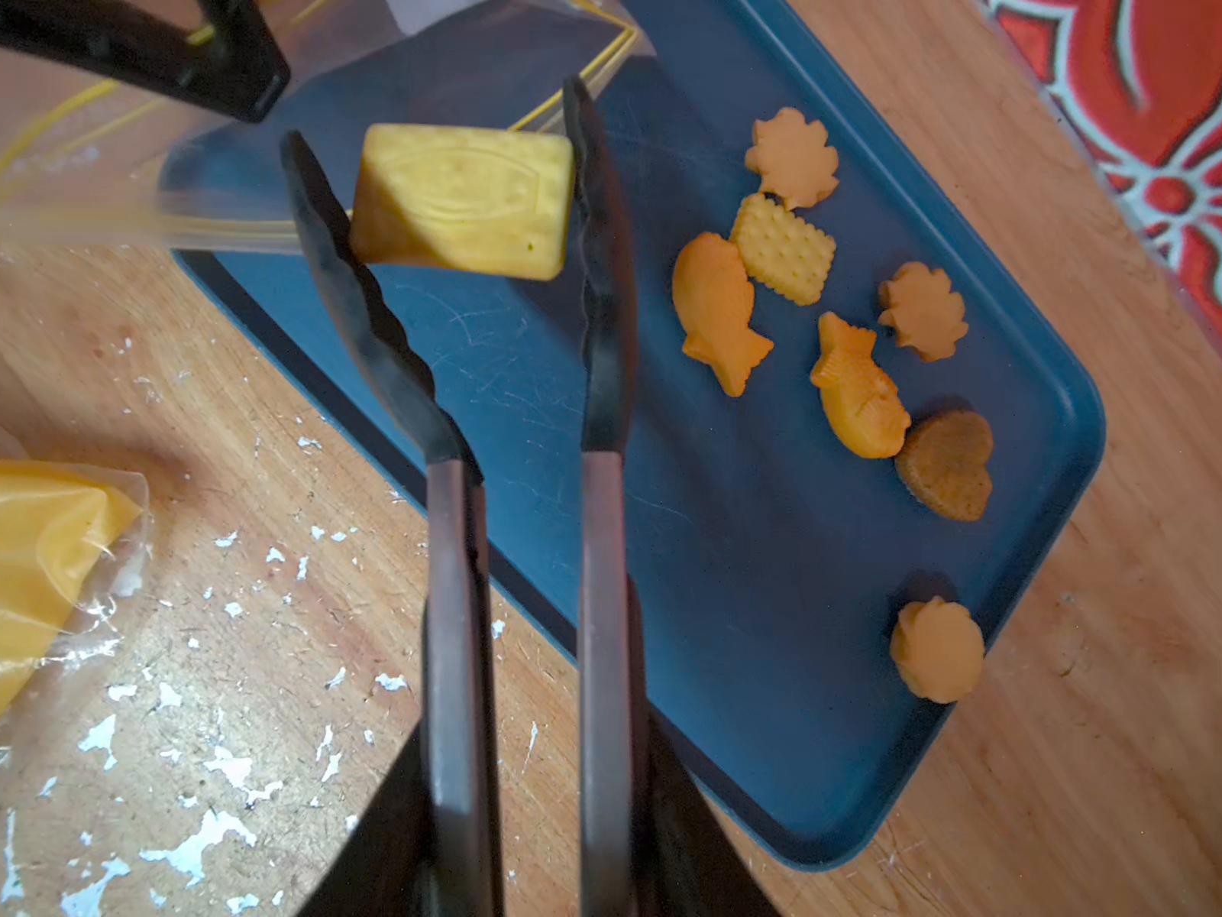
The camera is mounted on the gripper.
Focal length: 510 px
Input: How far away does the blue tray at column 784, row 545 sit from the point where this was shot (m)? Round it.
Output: 0.23m from the camera.
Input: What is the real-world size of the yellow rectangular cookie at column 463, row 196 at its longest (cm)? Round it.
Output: That's around 5cm.
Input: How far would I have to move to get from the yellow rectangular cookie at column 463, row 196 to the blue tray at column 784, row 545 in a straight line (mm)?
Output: Best guess: 202mm.
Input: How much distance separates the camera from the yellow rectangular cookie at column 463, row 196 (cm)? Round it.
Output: I'd estimate 11cm.
